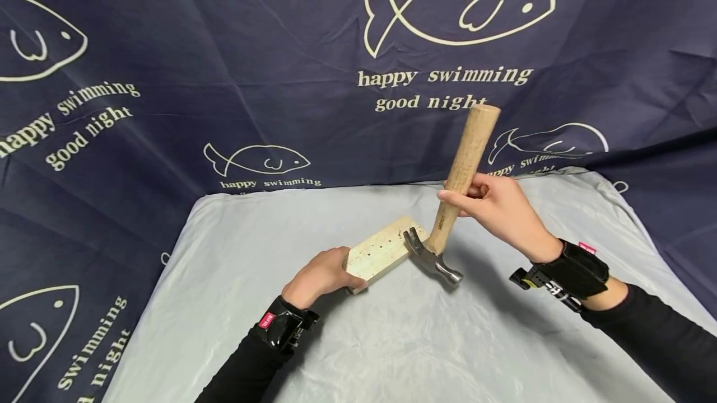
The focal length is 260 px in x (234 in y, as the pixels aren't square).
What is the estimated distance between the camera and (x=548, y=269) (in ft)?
1.005

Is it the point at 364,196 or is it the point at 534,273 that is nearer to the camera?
the point at 534,273

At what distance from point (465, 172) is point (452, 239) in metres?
0.280

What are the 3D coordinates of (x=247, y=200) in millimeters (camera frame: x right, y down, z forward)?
(-301, -1, 683)

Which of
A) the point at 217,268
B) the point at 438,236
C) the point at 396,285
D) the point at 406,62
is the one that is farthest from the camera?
the point at 217,268

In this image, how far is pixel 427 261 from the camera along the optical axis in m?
0.486

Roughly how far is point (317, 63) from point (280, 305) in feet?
1.280

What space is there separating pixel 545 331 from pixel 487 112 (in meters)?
0.424

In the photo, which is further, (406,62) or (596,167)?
(596,167)

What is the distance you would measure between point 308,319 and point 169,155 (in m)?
0.498

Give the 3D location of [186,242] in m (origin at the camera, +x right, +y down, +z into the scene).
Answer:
(-0.411, 0.108, 0.609)

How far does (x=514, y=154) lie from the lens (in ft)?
1.994

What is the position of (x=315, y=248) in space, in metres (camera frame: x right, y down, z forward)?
(-0.107, 0.118, 0.592)

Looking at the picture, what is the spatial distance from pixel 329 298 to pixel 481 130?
1.388 feet

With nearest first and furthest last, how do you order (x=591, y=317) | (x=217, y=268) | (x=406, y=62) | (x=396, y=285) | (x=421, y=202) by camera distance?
(x=591, y=317), (x=406, y=62), (x=396, y=285), (x=217, y=268), (x=421, y=202)

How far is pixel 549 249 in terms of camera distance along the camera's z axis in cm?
30.5

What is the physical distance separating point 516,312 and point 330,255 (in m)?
0.356

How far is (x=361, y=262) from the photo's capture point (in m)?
0.512

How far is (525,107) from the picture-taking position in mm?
464

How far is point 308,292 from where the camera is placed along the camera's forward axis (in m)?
0.365

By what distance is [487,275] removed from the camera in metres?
0.518

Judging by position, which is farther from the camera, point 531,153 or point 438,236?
point 531,153

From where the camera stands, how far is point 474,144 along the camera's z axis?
0.330 m
